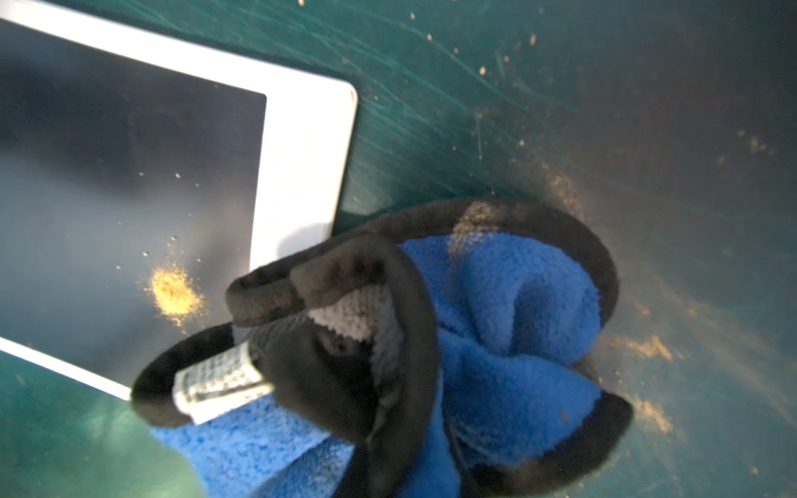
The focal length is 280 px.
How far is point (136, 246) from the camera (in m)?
0.109
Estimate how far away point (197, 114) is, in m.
0.092
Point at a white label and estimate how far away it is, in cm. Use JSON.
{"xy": [222, 382], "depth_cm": 8.0}
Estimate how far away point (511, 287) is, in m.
0.081
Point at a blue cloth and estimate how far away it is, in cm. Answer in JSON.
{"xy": [513, 294], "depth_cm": 8.1}
